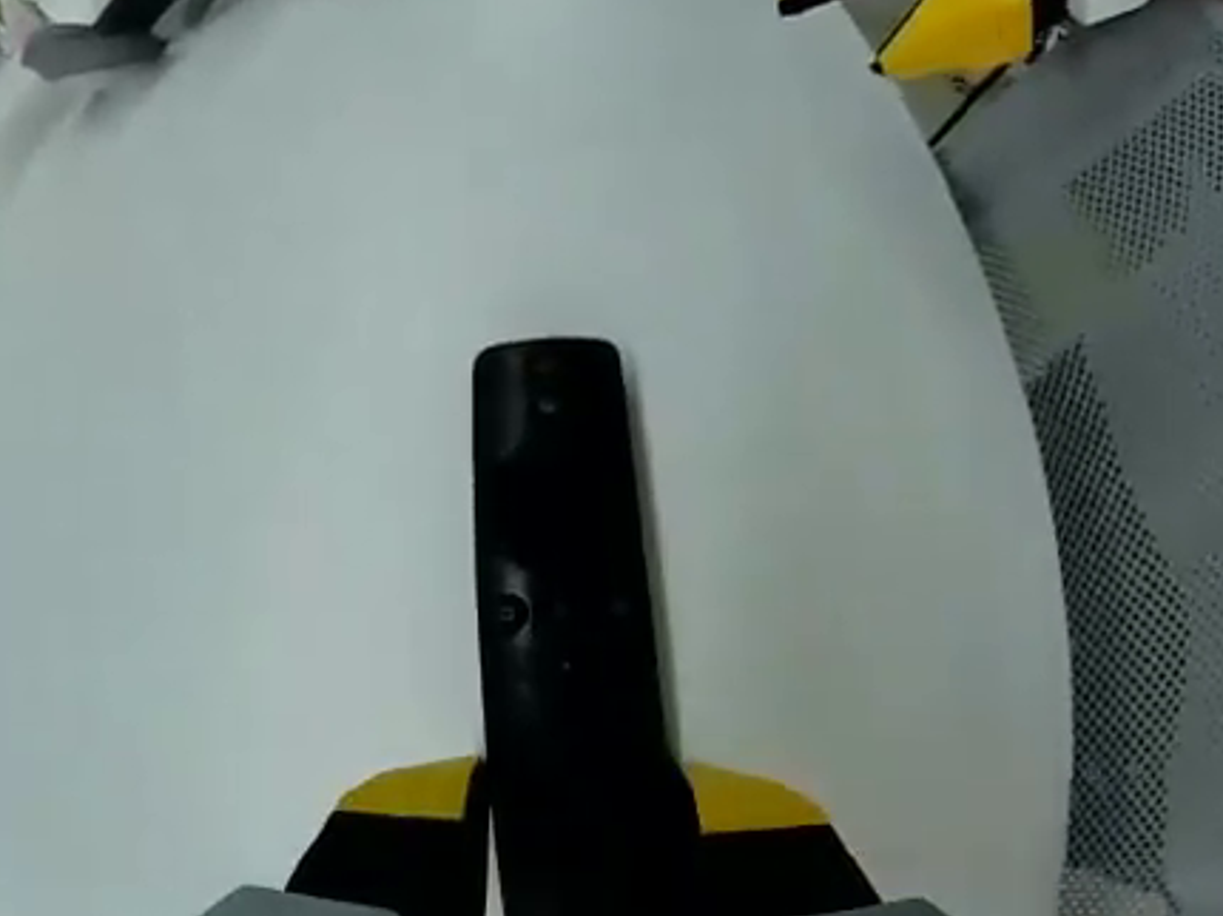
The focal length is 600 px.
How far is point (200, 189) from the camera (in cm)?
20.3
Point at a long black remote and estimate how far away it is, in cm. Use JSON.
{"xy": [587, 783], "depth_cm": 10.1}
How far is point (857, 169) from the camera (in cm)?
19.4
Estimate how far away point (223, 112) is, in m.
0.23
